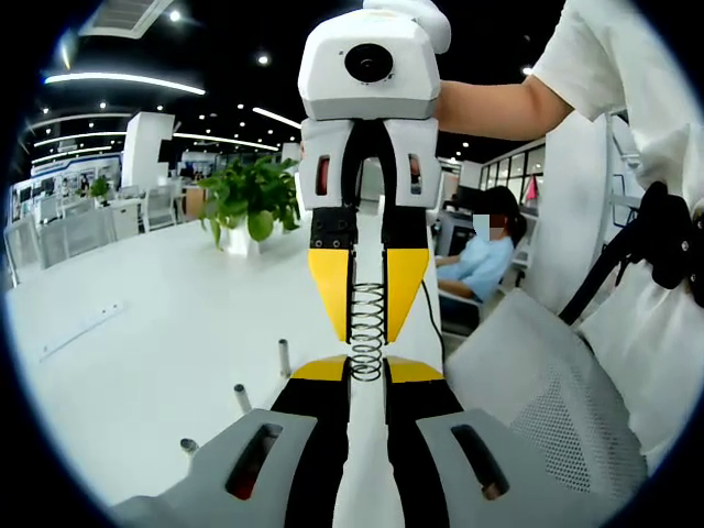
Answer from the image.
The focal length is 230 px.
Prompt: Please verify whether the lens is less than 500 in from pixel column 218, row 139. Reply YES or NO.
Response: YES.

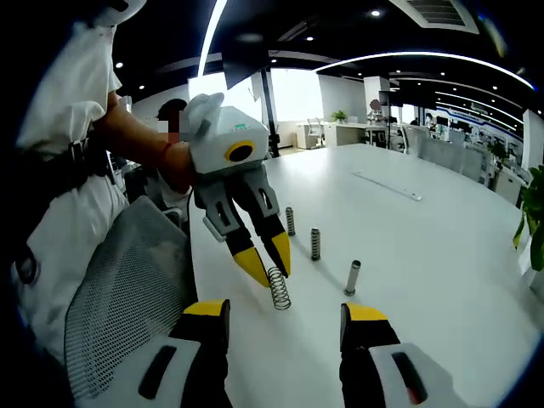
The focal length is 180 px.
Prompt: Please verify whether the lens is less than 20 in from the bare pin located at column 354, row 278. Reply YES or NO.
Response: YES.

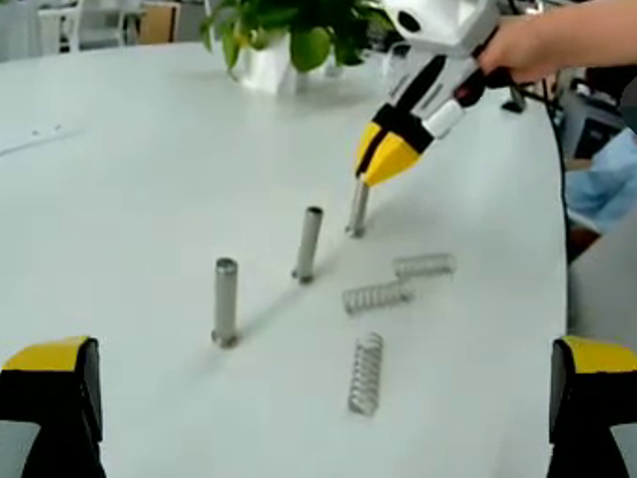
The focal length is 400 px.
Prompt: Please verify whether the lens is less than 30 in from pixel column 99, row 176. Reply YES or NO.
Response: YES.

